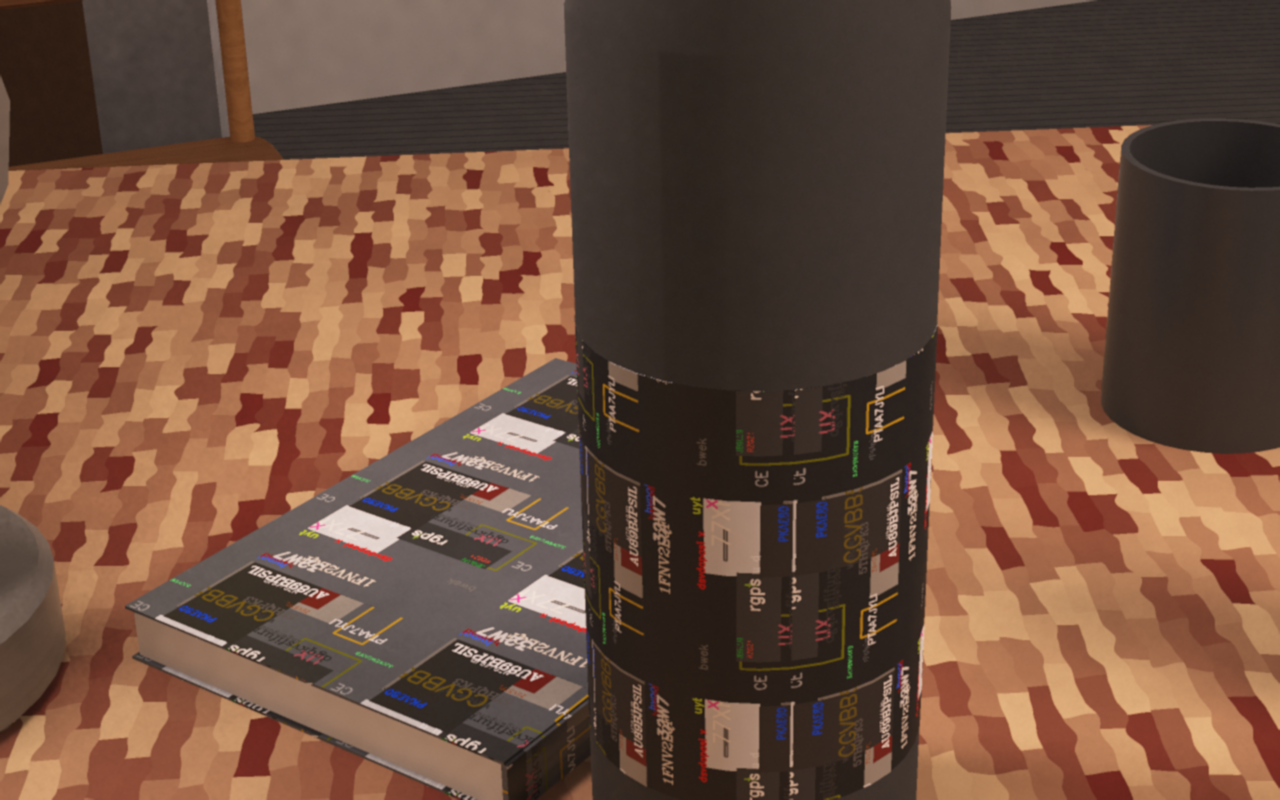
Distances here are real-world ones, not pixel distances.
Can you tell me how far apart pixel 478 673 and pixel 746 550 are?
154 millimetres

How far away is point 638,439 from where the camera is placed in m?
0.494

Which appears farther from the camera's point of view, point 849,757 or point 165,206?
point 165,206

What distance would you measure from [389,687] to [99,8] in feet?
8.392

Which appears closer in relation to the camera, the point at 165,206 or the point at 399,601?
the point at 399,601

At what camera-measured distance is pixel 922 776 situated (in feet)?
1.987

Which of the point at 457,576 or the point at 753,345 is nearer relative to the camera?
the point at 753,345

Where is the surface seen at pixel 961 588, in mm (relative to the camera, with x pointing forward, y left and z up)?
(699, -106, -62)

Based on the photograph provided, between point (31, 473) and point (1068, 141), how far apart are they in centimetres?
57.3

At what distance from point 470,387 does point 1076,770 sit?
0.328 metres

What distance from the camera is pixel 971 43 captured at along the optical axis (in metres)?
4.351

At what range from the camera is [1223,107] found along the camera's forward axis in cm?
394.0

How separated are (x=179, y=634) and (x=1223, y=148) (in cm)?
43.2

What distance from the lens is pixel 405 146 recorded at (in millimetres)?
3830

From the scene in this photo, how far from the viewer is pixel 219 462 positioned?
2.600ft

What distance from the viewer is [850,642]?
51.2 centimetres

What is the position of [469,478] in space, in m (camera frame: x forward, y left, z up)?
(0.735, 0.059, -0.027)

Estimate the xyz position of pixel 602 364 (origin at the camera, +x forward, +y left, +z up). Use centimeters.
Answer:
(49.6, 0.9, 0.8)

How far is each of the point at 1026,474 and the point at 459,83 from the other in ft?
11.412

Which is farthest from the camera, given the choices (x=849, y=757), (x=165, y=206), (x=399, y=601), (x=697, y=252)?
(x=165, y=206)

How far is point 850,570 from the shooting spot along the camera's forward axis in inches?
19.81

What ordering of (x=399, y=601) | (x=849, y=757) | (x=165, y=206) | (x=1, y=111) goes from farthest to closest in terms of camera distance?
(x=165, y=206), (x=399, y=601), (x=1, y=111), (x=849, y=757)

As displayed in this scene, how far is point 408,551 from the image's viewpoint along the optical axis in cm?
68.9
